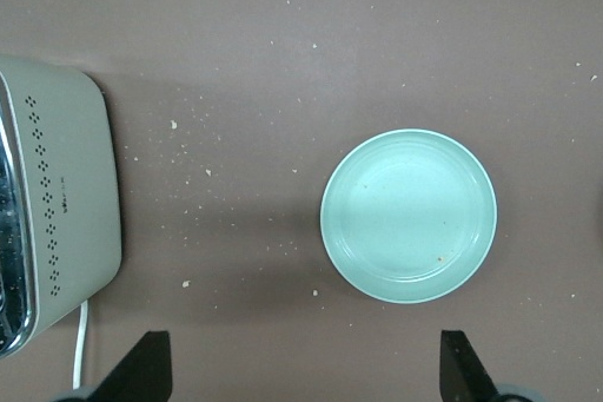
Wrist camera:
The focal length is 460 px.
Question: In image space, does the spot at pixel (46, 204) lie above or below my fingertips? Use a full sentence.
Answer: In the frame, the spot at pixel (46, 204) is above the fingertips.

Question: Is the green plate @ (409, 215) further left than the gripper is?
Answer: no

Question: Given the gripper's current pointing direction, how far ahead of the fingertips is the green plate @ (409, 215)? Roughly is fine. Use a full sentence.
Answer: In the pointing direction, the distance still to close between the jaws and the green plate @ (409, 215) is 0.36 meters.

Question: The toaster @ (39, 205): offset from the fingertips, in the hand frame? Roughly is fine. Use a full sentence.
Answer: From the current fingertip position, the toaster @ (39, 205) is reached by moving 0.23 meters to the left, 0.01 meters up and 0.20 meters forward.

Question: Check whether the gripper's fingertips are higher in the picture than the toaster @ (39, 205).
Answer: No.

